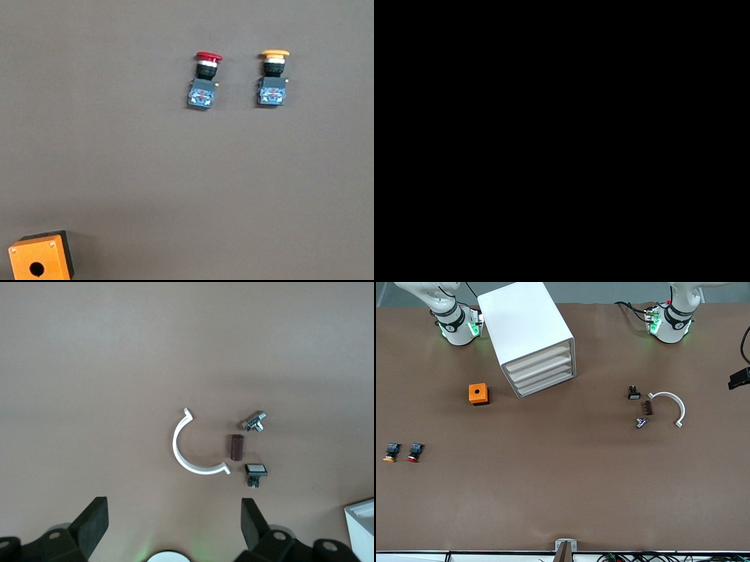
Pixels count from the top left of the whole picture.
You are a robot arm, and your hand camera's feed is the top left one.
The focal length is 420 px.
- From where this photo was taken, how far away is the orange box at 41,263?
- 578 millimeters
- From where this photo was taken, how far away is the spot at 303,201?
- 654 millimeters
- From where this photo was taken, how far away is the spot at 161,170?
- 644 millimeters
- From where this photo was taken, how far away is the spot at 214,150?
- 646 millimeters
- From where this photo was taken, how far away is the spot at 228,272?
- 654 millimeters
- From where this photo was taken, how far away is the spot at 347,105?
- 651 millimeters
